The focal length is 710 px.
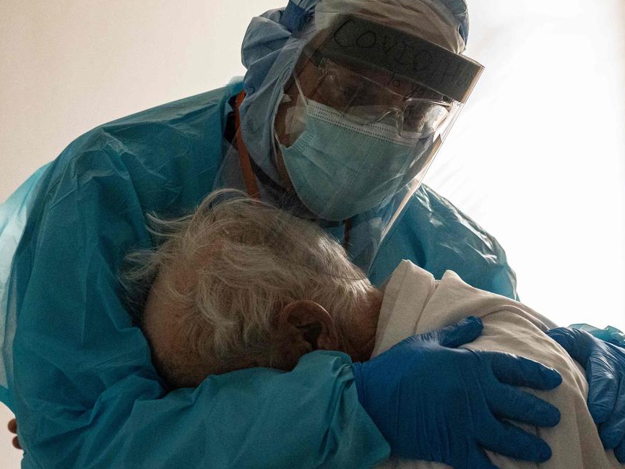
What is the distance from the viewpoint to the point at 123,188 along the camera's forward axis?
1.08 m

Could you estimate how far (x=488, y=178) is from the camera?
2.69 metres

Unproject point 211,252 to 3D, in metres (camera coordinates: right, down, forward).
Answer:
(-0.13, 0.02, 0.94)

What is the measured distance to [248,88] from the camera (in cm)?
121

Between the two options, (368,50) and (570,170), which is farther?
(570,170)

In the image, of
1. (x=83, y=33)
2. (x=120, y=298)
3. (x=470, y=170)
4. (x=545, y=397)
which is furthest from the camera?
(x=470, y=170)

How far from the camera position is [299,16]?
115 centimetres

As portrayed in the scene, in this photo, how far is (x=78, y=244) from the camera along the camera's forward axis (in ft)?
3.29

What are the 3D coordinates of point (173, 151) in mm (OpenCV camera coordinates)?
(-231, -138, 1177)

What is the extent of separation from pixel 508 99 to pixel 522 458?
7.12 feet

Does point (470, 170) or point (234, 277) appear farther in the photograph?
point (470, 170)

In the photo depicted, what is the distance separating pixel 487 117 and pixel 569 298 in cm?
87

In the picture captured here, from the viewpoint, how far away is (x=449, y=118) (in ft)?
4.03

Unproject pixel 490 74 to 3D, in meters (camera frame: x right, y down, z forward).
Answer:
(0.67, -0.60, 2.68)

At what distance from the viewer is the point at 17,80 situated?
1.69 m

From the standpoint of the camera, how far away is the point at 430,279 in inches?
38.1

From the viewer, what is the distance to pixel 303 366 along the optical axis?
0.87 metres

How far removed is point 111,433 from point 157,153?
462 mm

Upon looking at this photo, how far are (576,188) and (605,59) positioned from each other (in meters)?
0.61

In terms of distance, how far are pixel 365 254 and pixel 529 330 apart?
1.16ft

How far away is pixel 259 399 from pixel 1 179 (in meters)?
1.12

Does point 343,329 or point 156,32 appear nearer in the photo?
point 343,329

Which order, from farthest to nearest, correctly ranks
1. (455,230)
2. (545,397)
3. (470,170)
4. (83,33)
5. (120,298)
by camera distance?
(470,170), (83,33), (455,230), (120,298), (545,397)
